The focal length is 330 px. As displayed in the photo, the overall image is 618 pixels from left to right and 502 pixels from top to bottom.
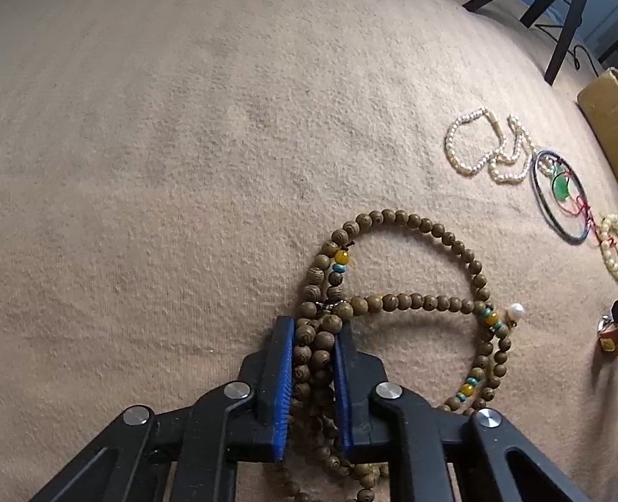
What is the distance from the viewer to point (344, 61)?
16.8 cm

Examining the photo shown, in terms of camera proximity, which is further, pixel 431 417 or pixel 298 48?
pixel 298 48

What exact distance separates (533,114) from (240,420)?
282 millimetres

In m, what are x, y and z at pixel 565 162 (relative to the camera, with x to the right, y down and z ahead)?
(0.199, -0.068, 0.189)

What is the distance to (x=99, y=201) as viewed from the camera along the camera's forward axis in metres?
0.117

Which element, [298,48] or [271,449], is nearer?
[271,449]

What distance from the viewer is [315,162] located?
143mm

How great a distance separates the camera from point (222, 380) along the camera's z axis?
109 mm

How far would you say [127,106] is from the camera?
0.132 metres

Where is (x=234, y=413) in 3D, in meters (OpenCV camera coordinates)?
(-0.018, 0.039, 0.070)

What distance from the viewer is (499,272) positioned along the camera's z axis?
0.482ft

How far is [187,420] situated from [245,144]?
113 millimetres

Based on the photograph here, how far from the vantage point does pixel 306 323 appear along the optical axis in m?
0.117

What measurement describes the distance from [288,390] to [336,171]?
9.6cm

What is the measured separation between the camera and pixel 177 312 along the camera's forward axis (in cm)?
11.3

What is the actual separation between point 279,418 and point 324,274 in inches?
2.64

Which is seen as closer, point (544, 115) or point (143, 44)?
point (143, 44)

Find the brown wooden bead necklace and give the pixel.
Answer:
(421,303)
